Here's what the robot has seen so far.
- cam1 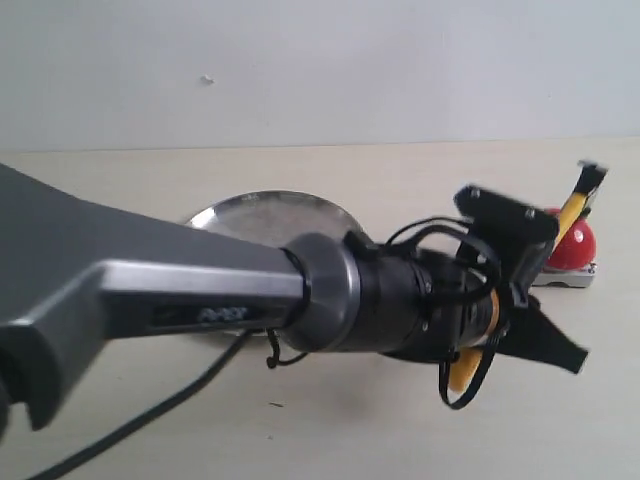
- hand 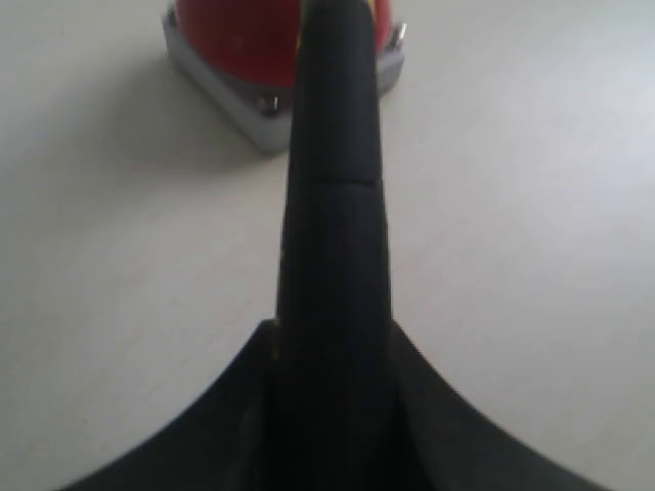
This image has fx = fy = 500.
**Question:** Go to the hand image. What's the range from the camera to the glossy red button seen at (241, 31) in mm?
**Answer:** 195 mm

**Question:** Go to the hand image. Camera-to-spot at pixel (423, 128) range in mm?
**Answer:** 240 mm

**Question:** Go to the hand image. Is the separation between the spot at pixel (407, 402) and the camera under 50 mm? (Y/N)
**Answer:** N

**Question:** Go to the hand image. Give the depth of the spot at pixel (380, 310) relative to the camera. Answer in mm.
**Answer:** 88 mm

